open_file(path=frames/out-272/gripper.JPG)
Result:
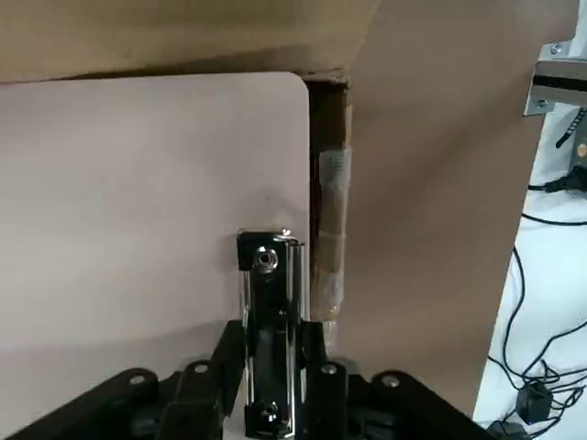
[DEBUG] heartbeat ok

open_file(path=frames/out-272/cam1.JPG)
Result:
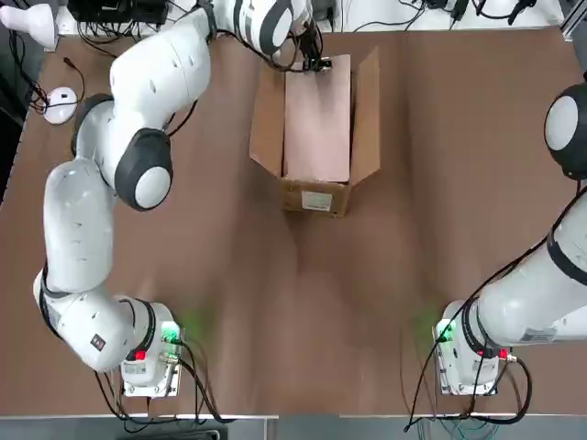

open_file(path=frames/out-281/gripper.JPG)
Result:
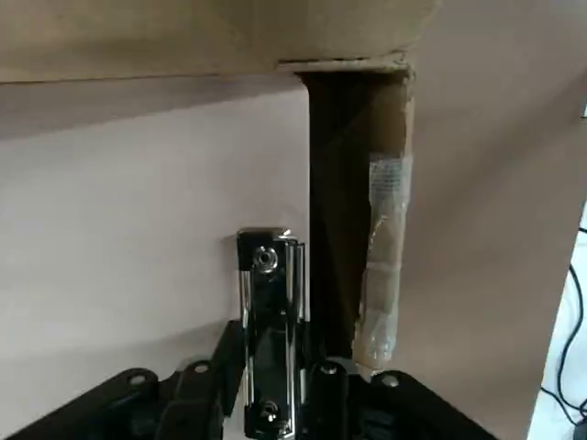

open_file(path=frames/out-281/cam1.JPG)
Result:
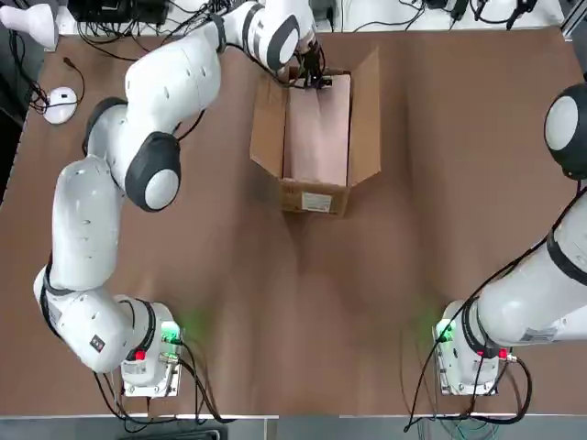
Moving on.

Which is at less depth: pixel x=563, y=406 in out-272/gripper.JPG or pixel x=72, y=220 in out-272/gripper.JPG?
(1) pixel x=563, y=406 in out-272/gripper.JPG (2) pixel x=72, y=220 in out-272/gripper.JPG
2

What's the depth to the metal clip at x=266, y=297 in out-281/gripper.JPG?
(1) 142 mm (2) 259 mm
1

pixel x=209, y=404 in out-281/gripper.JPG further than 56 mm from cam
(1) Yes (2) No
1

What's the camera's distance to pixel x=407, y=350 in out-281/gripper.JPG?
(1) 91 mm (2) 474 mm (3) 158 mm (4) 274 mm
2

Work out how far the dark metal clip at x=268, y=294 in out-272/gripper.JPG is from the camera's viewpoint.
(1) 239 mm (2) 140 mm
2

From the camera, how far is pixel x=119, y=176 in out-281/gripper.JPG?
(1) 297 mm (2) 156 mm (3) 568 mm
2

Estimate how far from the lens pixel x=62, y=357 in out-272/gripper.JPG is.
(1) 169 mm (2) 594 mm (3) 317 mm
1

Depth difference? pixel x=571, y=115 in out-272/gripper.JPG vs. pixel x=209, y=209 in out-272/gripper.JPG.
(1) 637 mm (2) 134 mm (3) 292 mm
3

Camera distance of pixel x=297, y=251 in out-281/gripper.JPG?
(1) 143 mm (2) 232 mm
1

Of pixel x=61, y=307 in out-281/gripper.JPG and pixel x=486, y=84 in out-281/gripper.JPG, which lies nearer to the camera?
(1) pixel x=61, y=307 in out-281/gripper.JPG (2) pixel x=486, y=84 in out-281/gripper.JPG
1

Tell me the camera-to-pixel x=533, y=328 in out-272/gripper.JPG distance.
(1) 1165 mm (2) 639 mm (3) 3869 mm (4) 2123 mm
2

